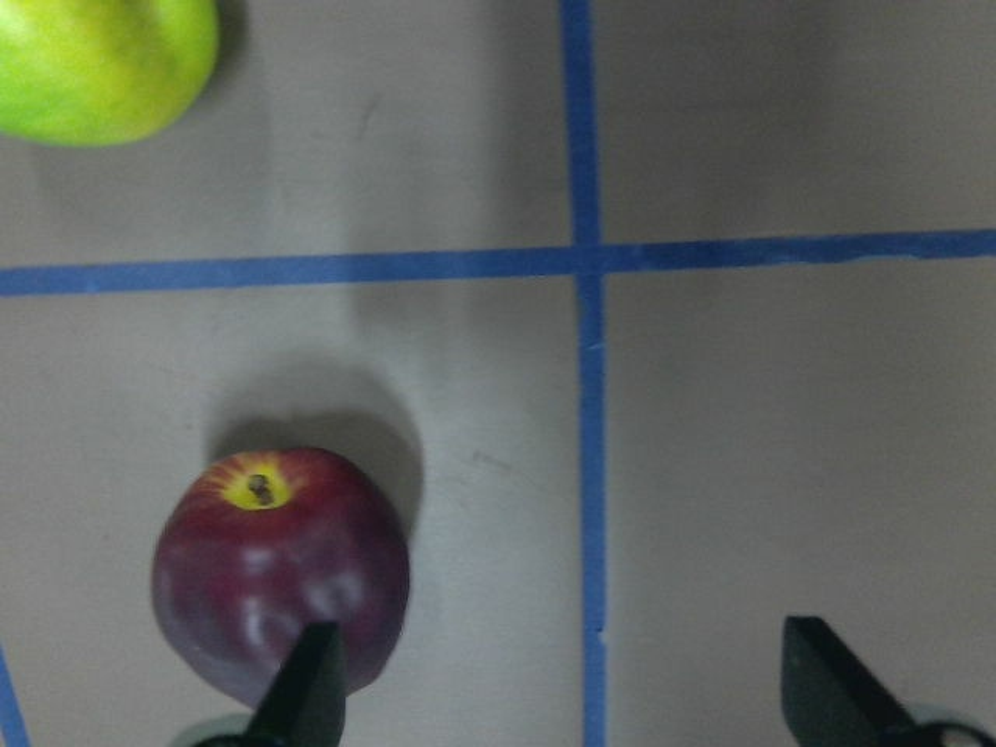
(1) The apple near 282,540 — how much sideways and how much up or down to line up (cm)?
Solution: Left: 7.7 cm / up: 0.4 cm.
(2) How far from the camera would you say the apple near 282,540 is (cm)?
Solution: About 21.1 cm.
